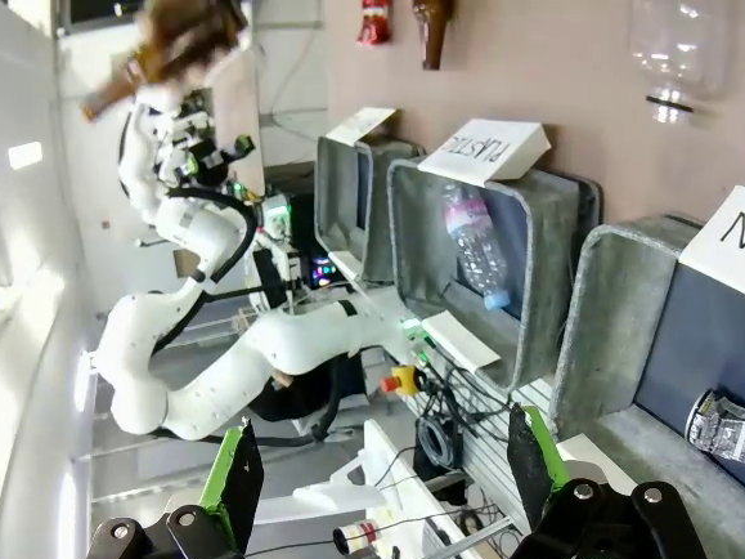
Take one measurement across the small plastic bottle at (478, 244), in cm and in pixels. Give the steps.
True span ≈ 5.2 cm
Endpoints: (458, 252), (495, 238)
Span in the image = √((495 - 458)² + (252 - 238)²) = 40 px
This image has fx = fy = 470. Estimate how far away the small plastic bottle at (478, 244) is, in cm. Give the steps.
Distance = focal length · true span / span in the image = 470 · 5.2 / 40 = 61.1 cm
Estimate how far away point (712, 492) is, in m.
0.319
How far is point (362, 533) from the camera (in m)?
1.344
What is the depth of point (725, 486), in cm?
31.1
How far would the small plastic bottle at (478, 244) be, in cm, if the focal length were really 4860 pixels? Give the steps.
Distance = focal length · true span / span in the image = 4860 · 5.2 / 40 = 631.8 cm
